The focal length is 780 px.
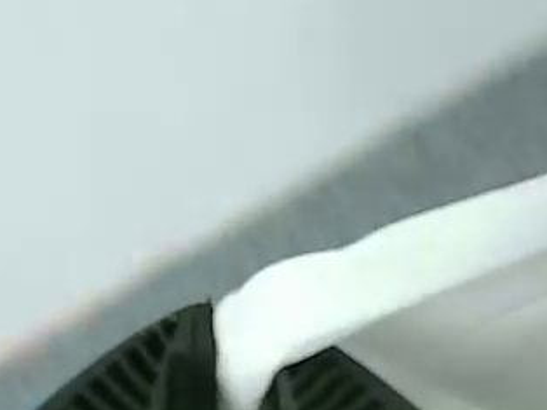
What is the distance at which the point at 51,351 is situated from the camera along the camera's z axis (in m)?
0.56

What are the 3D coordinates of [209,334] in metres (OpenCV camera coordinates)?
(-0.010, 0.020, 0.123)

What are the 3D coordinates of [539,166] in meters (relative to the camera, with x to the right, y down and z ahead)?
(0.160, -0.023, 0.474)

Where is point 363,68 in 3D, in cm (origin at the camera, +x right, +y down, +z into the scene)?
(5.7, -8.6, 49.7)

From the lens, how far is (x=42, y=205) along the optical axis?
1.637 ft

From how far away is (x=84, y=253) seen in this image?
53.7 centimetres

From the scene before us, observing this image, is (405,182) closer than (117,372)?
No

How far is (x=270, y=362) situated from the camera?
0.12 meters

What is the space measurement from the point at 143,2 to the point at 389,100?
7.07 inches

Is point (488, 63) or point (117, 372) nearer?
point (117, 372)

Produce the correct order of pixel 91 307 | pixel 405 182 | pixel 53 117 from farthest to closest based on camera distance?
pixel 91 307 > pixel 405 182 > pixel 53 117

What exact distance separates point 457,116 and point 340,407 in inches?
17.21

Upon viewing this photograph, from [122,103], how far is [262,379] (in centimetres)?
36.8

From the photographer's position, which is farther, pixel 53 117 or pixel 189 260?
pixel 189 260

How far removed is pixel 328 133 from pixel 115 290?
0.619 ft

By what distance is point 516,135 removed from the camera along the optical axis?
0.49 meters

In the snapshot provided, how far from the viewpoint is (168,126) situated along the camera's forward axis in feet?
1.59

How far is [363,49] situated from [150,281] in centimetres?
21.8

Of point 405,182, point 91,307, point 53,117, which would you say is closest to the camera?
point 53,117

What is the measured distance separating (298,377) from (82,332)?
0.47m

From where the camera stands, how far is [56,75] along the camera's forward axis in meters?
0.44

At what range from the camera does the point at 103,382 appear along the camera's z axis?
0.357ft

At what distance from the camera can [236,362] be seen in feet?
0.39
